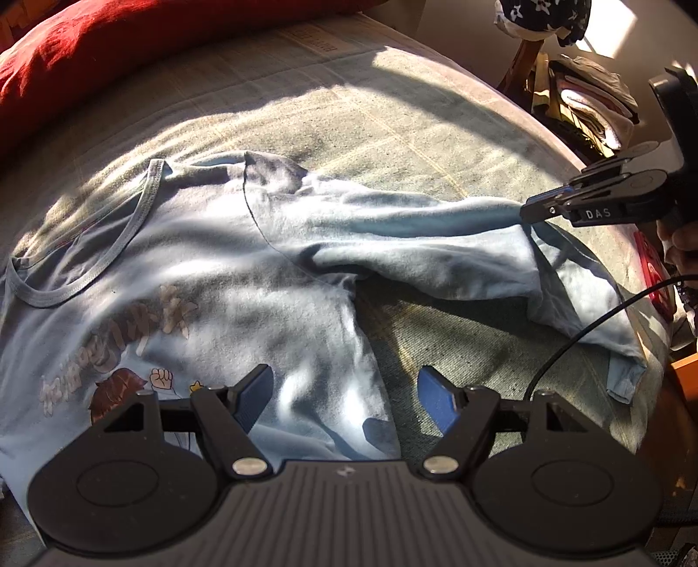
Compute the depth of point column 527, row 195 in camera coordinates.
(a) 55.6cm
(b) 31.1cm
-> (b) 31.1cm
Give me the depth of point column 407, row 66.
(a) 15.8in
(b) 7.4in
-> (a) 15.8in
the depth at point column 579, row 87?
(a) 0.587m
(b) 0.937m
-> (a) 0.587m
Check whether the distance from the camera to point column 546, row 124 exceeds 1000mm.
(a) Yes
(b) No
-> (b) No
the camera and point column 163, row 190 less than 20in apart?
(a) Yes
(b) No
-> (a) Yes
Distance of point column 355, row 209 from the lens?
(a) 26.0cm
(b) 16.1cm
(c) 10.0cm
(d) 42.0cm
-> (a) 26.0cm
